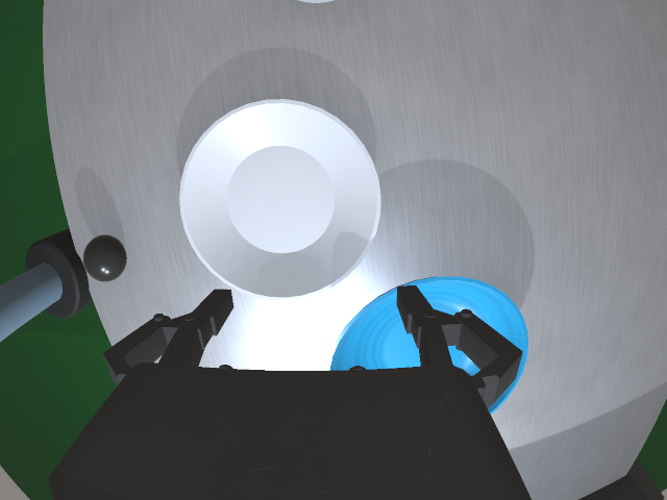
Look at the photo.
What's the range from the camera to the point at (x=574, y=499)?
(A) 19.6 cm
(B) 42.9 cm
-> (B)
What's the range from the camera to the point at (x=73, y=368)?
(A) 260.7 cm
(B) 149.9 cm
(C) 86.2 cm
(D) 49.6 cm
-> (B)
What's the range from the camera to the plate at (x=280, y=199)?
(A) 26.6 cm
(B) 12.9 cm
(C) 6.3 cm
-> (A)
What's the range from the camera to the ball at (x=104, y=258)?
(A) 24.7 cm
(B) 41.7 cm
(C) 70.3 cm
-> (A)
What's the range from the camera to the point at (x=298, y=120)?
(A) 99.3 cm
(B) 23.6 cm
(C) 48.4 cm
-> (B)
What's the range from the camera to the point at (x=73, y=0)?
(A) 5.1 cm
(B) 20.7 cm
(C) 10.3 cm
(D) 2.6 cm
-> (B)
